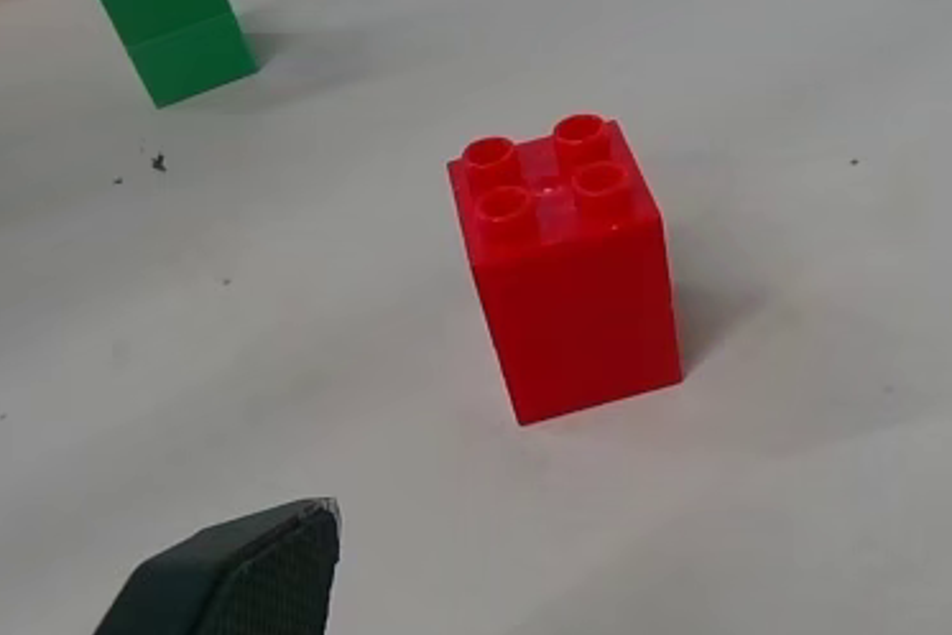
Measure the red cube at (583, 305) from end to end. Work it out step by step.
Actual size ≈ 4.6 cm
Endpoints: (538, 140), (609, 400)
Size in the image = √((609 − 538)² + (400 − 140)²) = 270 px
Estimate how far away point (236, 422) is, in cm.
18.4
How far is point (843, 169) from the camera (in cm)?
20.3
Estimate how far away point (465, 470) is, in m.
0.17
